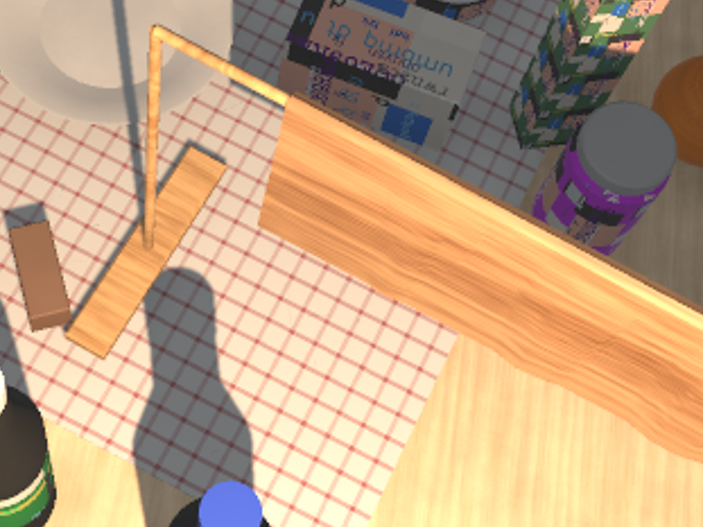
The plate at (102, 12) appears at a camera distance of 41.4 inches.
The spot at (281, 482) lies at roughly 37.3 inches from the camera.
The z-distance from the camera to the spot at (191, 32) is 41.4 inches.
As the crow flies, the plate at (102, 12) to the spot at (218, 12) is 3.3 inches.
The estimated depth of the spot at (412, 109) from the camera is 39.7 inches.
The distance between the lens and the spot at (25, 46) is 40.4 inches.
